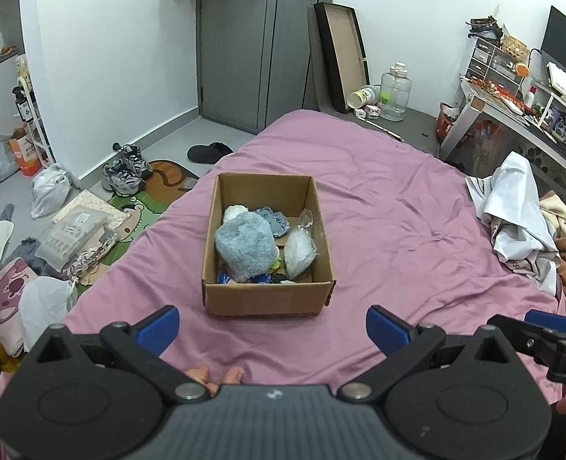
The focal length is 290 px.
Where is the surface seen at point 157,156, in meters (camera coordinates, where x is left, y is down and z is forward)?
(0.670, -0.398, 1.391)

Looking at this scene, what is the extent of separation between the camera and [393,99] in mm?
936

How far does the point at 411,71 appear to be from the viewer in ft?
3.306

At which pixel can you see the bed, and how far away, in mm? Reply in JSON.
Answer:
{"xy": [392, 222], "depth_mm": 528}

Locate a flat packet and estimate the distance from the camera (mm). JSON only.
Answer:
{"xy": [72, 235], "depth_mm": 887}

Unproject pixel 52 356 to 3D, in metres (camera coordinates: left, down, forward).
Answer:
(0.075, 0.040, 0.063)

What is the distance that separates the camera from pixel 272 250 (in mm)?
386

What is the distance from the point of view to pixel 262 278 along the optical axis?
401mm

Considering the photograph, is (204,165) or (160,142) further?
(160,142)

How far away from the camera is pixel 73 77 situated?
86.8cm

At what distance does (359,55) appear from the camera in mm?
1050

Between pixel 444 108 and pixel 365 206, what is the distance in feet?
2.375

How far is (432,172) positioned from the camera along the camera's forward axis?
66.8 centimetres

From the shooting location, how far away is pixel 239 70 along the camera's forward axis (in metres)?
1.402

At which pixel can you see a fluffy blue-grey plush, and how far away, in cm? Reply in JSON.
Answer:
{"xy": [244, 247], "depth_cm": 36.3}

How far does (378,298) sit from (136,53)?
4.862ft

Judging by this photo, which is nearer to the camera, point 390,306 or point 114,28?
point 390,306

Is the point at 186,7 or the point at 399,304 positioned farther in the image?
the point at 186,7

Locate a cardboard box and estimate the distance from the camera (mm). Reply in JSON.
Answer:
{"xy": [265, 300], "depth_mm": 343}

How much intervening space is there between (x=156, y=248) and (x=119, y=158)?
1.033 meters

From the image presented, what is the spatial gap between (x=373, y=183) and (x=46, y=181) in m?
1.361
